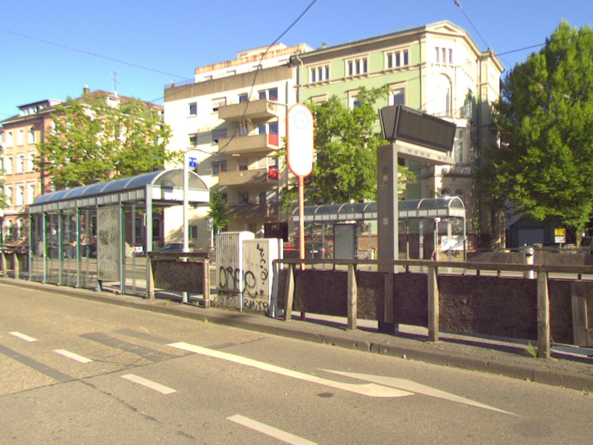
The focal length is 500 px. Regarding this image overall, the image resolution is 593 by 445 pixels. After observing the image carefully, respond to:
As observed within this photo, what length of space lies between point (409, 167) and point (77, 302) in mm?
26915

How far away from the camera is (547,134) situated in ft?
88.9

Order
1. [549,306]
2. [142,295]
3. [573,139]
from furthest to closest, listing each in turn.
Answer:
1. [573,139]
2. [142,295]
3. [549,306]

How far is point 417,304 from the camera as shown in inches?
255

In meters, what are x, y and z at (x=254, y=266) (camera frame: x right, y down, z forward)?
(-0.73, 0.76, 9.11)

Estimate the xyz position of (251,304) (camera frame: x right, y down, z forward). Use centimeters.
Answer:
(-78, 143, 917)

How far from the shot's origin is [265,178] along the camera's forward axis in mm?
40886

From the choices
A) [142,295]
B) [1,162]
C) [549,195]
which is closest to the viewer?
[142,295]

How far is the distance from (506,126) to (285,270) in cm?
2740

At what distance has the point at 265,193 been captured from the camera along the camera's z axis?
42793 millimetres

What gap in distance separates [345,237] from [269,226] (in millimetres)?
24194

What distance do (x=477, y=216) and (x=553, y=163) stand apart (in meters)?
7.36

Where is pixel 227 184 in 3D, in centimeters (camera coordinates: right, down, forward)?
(-563, -307, 4310)

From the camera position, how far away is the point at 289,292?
8.33 metres

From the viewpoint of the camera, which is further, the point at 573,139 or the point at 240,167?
the point at 240,167

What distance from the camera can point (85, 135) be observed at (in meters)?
44.5

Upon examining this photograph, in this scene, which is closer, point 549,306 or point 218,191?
point 549,306

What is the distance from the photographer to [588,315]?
488cm

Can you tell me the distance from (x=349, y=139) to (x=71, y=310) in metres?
23.6

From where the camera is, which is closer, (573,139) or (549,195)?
(573,139)

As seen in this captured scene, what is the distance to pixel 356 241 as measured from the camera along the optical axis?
22.5 m

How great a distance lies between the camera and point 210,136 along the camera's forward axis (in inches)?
1829

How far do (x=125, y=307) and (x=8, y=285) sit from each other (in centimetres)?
876
